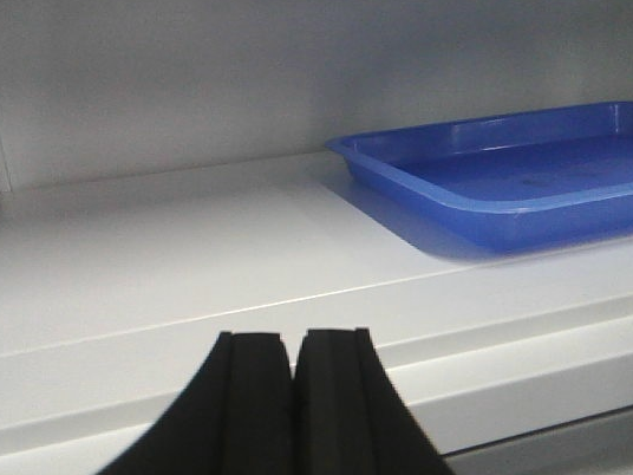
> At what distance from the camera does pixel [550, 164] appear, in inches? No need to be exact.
19 in.
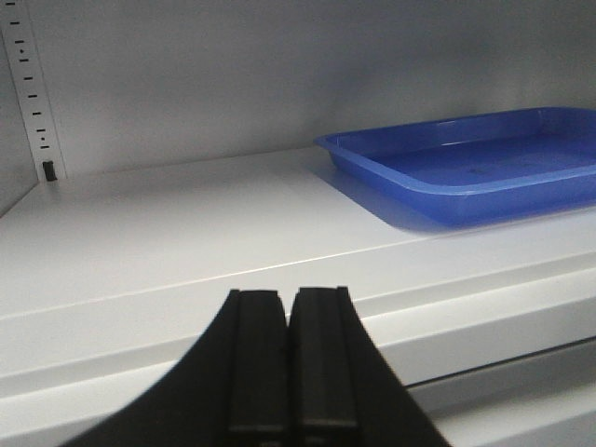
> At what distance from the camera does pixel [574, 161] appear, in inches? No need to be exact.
17 in.
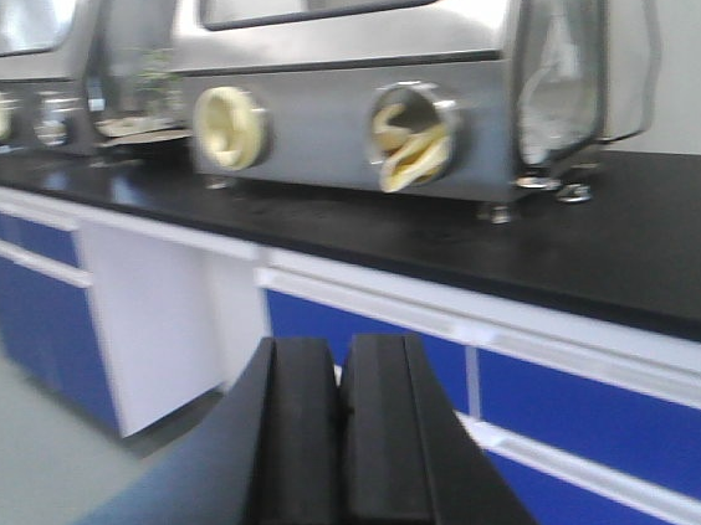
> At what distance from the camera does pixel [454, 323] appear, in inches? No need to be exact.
29 in.
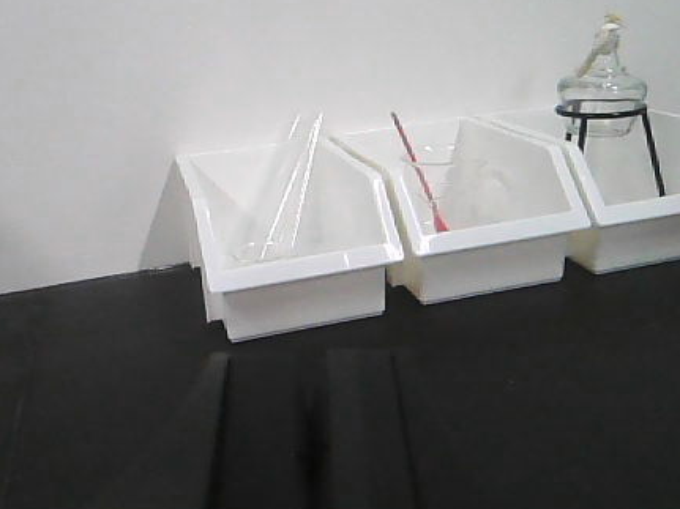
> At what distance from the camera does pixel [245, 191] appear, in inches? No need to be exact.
31 in.
